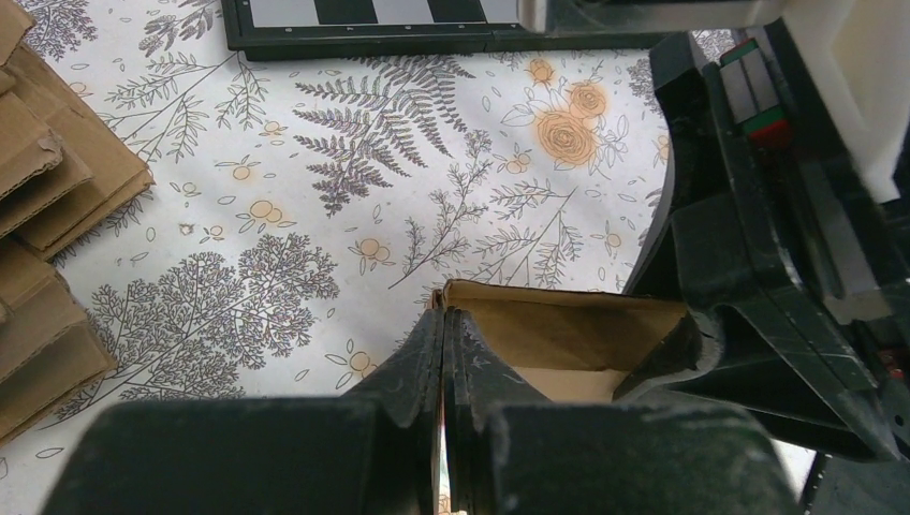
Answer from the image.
> If the camera were level and pointing due north, would the chessboard near [279, 29] be toward the west or east?
west
> Which side of the image, left or right, is nearer to the chessboard near [279, 29]?
left
